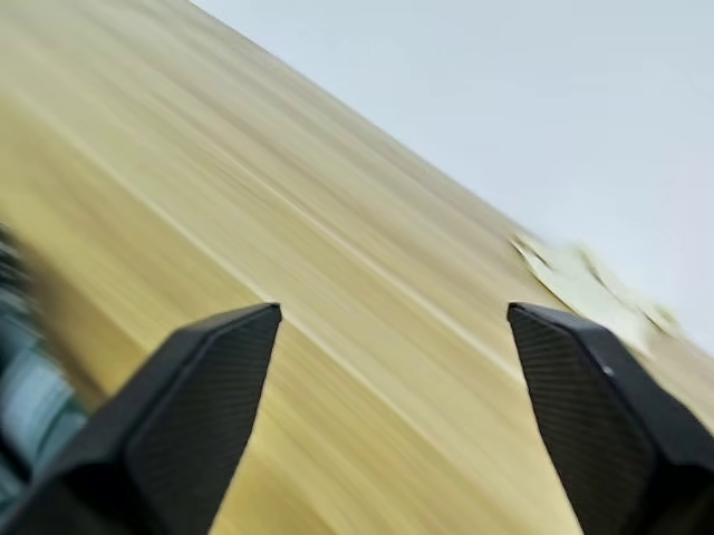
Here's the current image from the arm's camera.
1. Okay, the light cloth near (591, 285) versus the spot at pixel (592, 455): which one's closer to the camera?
the spot at pixel (592, 455)
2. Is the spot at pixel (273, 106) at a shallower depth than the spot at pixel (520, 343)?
no
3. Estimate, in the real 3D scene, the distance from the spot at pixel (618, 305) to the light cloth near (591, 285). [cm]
roughly 5.1 centimetres
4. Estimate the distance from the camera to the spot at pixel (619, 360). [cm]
roughly 6.2 centimetres
